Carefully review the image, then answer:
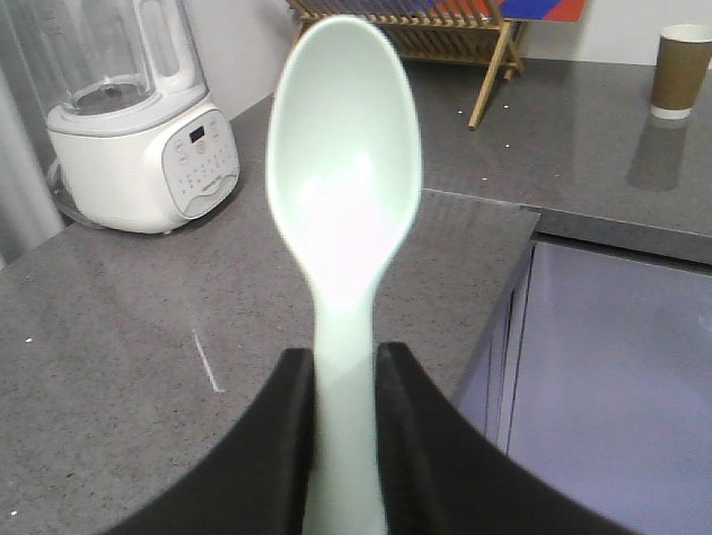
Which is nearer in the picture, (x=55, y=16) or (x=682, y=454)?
(x=55, y=16)

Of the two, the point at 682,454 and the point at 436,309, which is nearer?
the point at 436,309

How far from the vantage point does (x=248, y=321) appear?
0.66 meters

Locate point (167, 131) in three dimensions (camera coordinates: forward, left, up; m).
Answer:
(0.722, 0.246, 0.178)

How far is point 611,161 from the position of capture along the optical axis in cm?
85.3

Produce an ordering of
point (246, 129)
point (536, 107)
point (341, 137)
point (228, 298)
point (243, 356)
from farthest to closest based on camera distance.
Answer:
1. point (246, 129)
2. point (536, 107)
3. point (228, 298)
4. point (243, 356)
5. point (341, 137)

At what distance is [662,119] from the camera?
0.95m

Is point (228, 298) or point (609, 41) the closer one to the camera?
point (228, 298)

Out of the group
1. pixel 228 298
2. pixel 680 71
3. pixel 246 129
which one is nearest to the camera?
pixel 228 298

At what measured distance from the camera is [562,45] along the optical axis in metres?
1.20

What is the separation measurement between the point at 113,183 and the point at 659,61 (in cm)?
86.3

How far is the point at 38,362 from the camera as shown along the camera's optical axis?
63.3 centimetres

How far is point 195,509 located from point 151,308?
66.8 cm

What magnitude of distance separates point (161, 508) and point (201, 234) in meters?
0.78

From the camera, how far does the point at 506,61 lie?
3.638 ft

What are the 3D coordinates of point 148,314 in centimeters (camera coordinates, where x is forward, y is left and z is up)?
(68.3, 25.3, -5.7)

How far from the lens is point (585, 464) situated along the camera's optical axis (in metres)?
1.07

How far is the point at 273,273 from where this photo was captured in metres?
0.72

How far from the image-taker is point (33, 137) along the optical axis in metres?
0.80

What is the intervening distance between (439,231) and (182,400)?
390 millimetres

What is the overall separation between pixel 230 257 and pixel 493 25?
24.56 inches

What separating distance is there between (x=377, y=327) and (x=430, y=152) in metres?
0.42

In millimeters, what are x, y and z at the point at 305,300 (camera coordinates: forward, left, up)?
(675, 61, -40)
